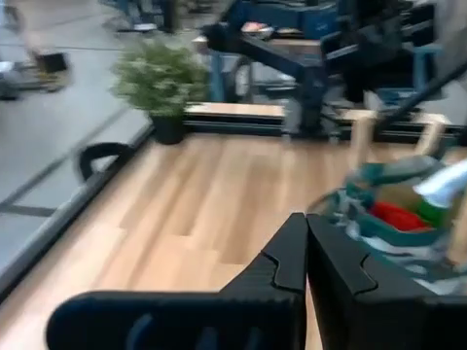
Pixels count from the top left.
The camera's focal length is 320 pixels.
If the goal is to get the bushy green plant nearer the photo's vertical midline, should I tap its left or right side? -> left
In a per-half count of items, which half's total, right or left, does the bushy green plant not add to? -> right
